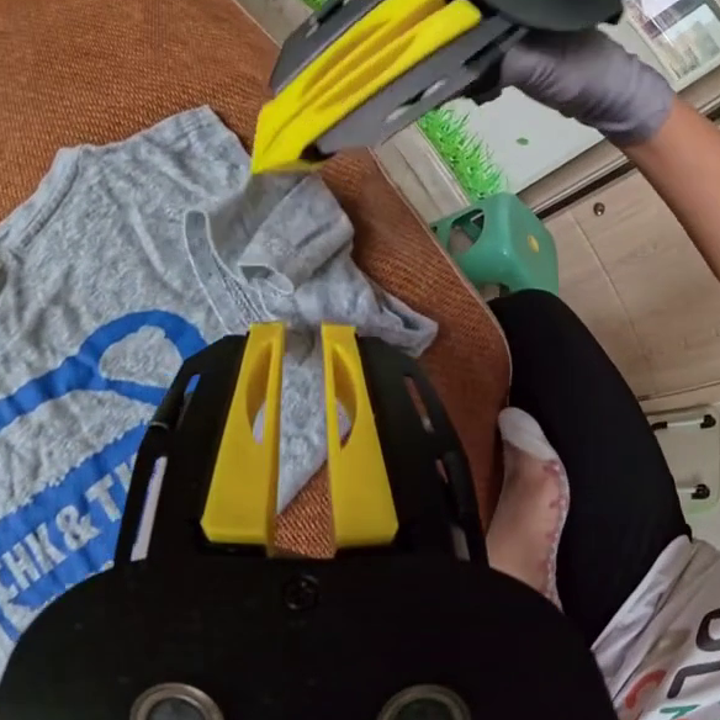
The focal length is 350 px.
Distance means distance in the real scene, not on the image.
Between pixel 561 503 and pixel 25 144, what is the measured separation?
0.842 metres

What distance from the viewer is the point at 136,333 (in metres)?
0.304

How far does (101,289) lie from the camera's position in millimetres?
291

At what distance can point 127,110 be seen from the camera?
1.093 feet

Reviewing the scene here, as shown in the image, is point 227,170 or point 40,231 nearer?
point 40,231

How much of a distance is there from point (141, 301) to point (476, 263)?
4.715 ft

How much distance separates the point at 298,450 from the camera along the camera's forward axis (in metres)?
0.363

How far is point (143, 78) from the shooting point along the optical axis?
355 millimetres

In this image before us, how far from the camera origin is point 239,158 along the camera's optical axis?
39.4cm

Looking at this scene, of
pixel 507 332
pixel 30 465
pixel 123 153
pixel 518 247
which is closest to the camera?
pixel 30 465

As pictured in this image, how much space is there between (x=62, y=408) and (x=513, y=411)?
0.572 m

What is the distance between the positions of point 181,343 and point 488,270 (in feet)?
4.608

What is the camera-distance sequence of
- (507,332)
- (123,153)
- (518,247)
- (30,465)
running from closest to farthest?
(30,465), (123,153), (507,332), (518,247)

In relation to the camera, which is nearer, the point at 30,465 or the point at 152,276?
the point at 30,465

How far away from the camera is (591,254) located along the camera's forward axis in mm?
1749

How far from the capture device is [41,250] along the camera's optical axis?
0.255m

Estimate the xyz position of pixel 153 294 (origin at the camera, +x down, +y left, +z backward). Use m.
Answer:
(-0.068, 0.218, -0.321)

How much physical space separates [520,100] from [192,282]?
2002 mm

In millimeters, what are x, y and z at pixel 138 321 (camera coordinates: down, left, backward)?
(-37, 226, -307)

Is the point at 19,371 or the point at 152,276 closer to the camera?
the point at 19,371

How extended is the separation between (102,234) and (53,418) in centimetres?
20.7

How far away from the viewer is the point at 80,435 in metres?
0.257

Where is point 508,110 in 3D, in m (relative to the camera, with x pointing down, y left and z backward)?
(-1.325, -0.875, -1.527)
